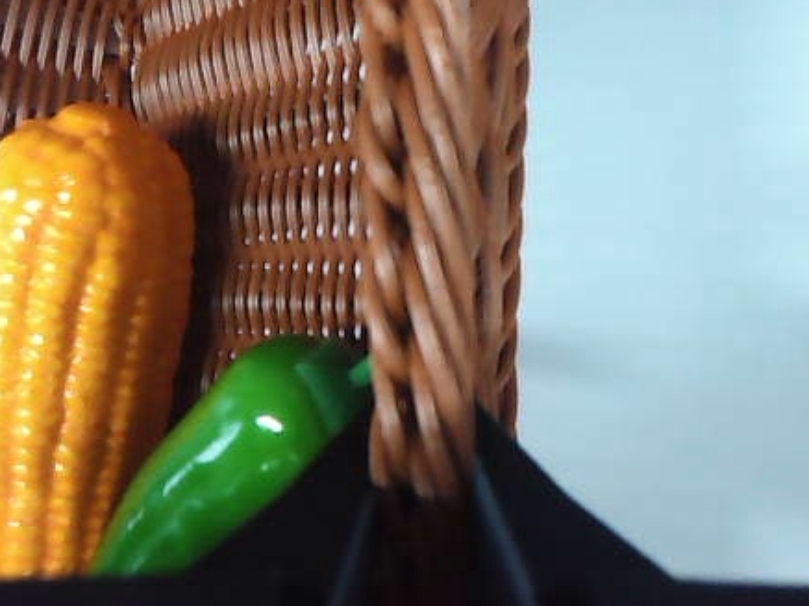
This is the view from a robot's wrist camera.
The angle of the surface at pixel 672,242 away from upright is 90 degrees.
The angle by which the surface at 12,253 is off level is 28 degrees.
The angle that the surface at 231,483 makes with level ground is 14 degrees.
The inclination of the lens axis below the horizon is 54 degrees.
